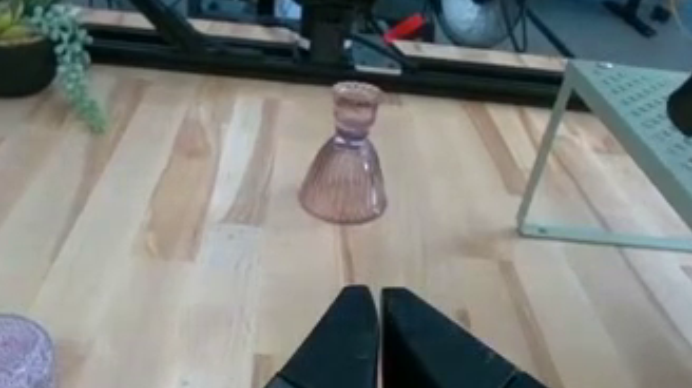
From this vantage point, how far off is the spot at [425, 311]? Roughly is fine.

Around 0.09 m

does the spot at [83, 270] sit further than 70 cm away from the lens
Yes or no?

No

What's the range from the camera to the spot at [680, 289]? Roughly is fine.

Around 0.49 m

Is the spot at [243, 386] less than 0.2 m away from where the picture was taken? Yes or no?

No

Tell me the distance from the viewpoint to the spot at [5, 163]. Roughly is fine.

Around 0.52 m

